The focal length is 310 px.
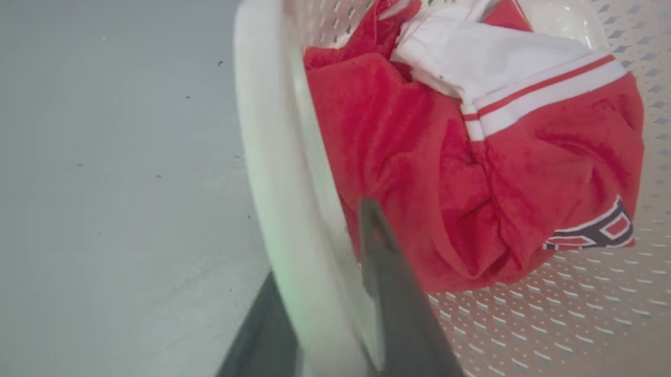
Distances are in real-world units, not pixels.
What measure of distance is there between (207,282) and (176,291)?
0.088ft

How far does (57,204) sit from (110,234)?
0.046m

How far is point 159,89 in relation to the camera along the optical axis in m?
0.237

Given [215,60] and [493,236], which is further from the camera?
[215,60]

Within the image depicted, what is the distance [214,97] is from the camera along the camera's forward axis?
9.49 inches

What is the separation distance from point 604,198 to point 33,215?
39.9 centimetres

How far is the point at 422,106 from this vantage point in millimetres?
179

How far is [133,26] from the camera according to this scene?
23.1cm

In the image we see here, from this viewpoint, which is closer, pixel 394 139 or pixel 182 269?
pixel 394 139

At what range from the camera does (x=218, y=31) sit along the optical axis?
23.6 centimetres

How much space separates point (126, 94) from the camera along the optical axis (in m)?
0.236

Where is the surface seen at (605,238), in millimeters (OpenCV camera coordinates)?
(160, 30, 169)

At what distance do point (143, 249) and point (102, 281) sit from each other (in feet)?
0.141

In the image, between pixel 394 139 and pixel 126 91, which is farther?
pixel 126 91

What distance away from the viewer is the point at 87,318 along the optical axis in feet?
0.810

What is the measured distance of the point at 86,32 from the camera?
0.753 ft

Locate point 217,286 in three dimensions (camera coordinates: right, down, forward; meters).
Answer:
(-0.095, 0.080, 0.252)

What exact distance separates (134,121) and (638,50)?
0.397m

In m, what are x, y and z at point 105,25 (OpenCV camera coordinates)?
(-0.174, -0.123, 0.230)

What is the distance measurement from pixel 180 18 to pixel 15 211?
0.656 feet

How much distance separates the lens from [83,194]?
0.241 meters
